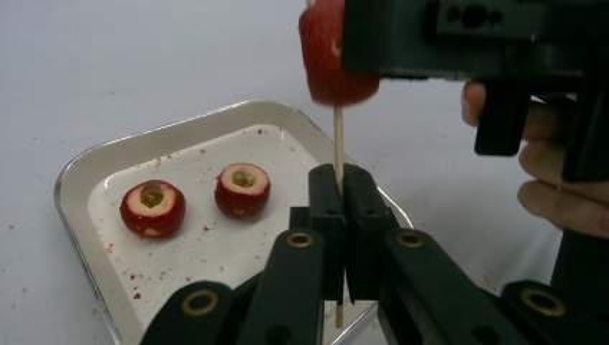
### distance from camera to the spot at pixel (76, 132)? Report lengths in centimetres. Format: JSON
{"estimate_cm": 19}

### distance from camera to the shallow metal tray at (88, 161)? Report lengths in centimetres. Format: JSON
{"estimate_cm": 16}

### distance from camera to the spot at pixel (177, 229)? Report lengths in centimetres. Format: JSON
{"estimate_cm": 16}

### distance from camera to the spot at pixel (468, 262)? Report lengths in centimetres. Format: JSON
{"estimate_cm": 20}

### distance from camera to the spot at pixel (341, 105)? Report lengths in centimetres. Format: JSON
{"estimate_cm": 9}

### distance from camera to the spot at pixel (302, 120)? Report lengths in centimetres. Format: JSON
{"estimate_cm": 22}

